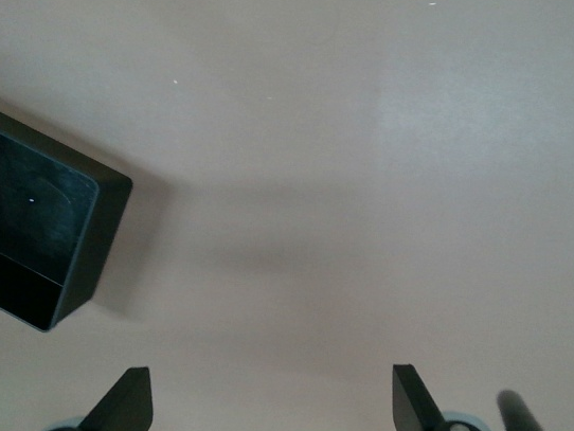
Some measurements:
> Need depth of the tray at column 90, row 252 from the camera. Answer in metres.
0.595 m
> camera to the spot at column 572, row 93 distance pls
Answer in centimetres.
50.3 cm
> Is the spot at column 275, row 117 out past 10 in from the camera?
yes
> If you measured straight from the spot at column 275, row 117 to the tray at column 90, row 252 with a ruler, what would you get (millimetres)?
329 mm
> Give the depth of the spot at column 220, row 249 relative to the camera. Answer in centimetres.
62.9 cm
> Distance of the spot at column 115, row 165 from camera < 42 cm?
no
